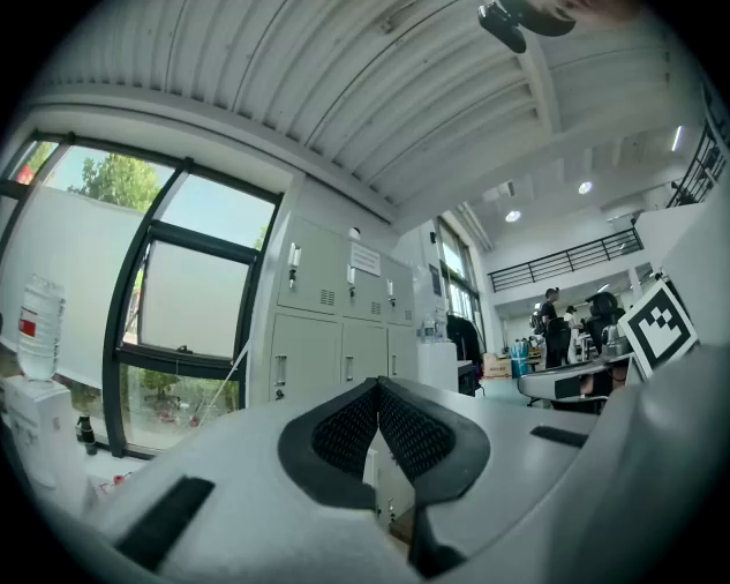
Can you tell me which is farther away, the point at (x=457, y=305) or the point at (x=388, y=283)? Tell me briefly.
The point at (x=457, y=305), by depth.

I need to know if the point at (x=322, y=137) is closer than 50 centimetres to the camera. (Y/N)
N

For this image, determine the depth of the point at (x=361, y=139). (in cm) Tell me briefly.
123 centimetres, roughly.

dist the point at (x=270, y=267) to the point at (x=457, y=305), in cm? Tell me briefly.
About 387 centimetres, straight-line.

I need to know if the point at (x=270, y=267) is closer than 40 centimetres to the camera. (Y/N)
N

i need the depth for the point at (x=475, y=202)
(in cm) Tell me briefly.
Roughly 426 centimetres from the viewpoint.

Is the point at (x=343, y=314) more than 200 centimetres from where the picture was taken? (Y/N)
N

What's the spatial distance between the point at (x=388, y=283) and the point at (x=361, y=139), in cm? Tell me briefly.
Around 130 centimetres, point to point.

